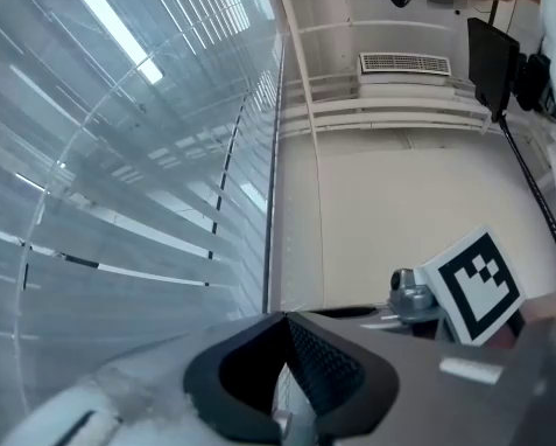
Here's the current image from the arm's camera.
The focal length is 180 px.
Question: Is the spot at pixel x=417, y=227 less than 0.8 m out from the lens?
Answer: No.

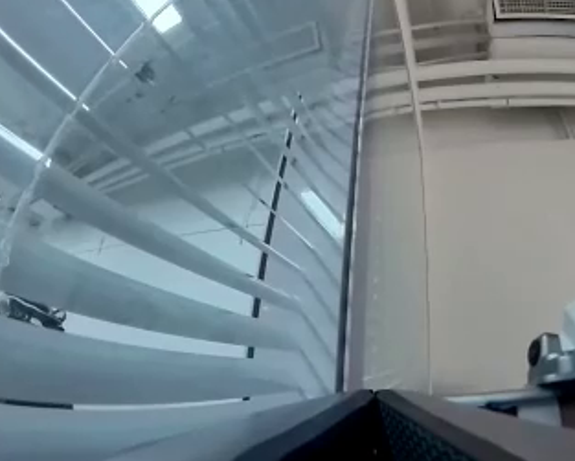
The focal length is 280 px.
Question: Is the spot at pixel x=460, y=382 less than 2 m out from the lens?
Answer: Yes.

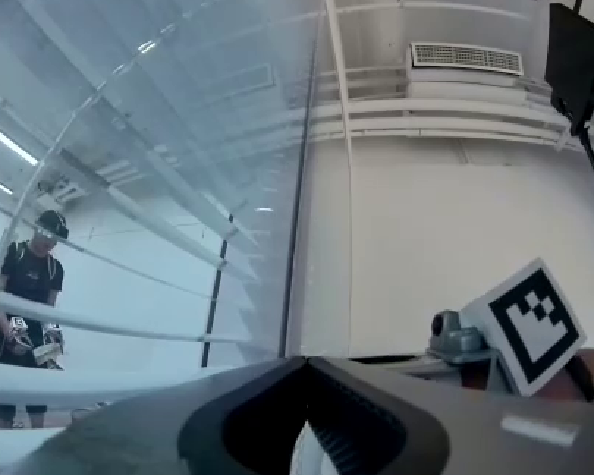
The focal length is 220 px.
Question: Is the spot at pixel x=355, y=90 less than 3 m out from the lens?
Answer: Yes.

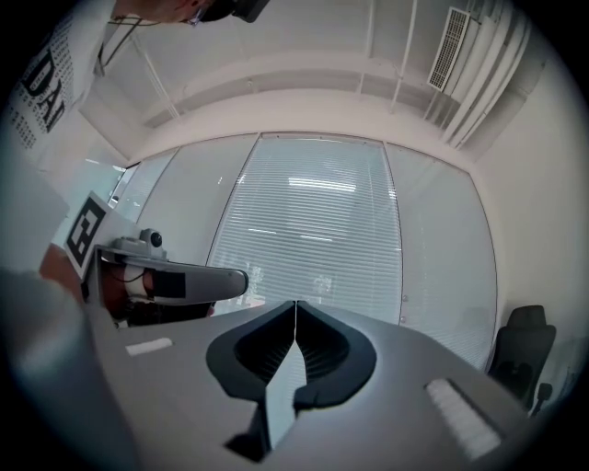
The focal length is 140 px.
Question: Is the spot at pixel x=345, y=172 less than 1.7 m out from the lens?
Answer: Yes.

